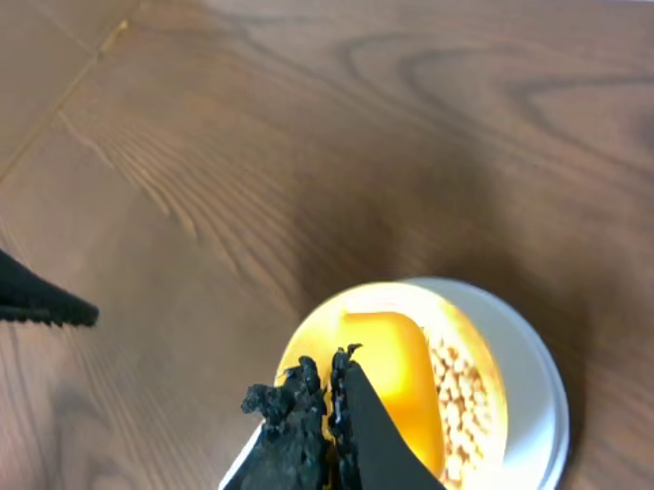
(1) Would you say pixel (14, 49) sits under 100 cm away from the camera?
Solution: Yes
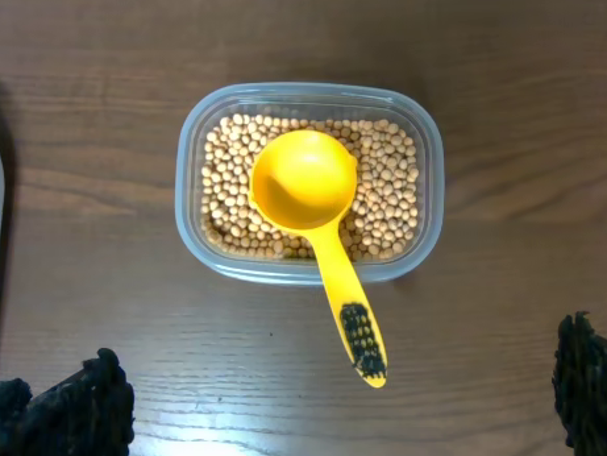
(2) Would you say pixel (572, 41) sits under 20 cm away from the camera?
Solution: No
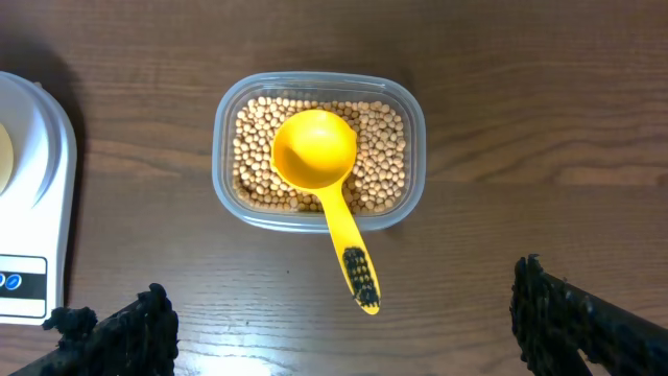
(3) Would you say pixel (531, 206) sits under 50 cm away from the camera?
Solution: Yes
